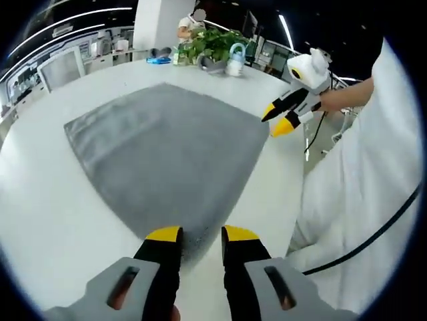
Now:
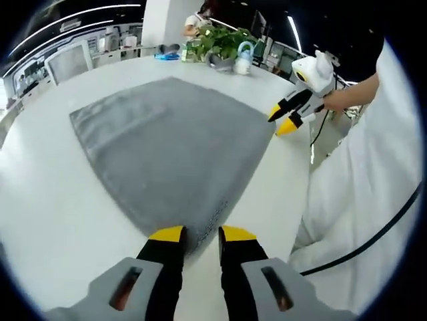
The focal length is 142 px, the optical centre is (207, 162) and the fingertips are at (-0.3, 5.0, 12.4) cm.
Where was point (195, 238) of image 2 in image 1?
[193, 243]
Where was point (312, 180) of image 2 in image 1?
[306, 184]
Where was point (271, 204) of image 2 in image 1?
[267, 208]
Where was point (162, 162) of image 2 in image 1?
[159, 173]
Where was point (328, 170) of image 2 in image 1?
[322, 173]
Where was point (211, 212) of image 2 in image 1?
[208, 217]
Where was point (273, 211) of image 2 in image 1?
[269, 215]
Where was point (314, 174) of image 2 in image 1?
[308, 178]
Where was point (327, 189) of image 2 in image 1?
[321, 193]
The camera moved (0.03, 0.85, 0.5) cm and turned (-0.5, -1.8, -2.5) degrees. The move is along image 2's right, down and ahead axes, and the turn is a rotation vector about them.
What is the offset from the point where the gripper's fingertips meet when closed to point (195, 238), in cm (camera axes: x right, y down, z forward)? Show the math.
Match in image 1: (193, 243)
Lens distortion: too large to triangulate
Depth by eye ~ 11.7 cm
Right of the camera ~ -1.1 cm
Down from the camera ~ 7.0 cm
From the fingertips = (right, down, depth) - fingertips = (-1.1, 7.0, 11.7) - (-0.3, 5.0, 12.4) = (-0.8, 2.0, -0.7) cm
Would closing now pinch that exact spot? no
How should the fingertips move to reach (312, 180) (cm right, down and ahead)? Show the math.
Match in image 1: (306, 184)
Lens distortion: too large to triangulate
Depth by eye ~ 19.5 cm
Right of the camera ~ 18.2 cm
Down from the camera ~ 3.0 cm
From the fingertips = (right, down, depth) - fingertips = (18.2, 3.0, 19.5) - (-0.3, 5.0, 12.4) = (18.5, -2.0, 7.1) cm
Would closing now pinch that exact spot? no
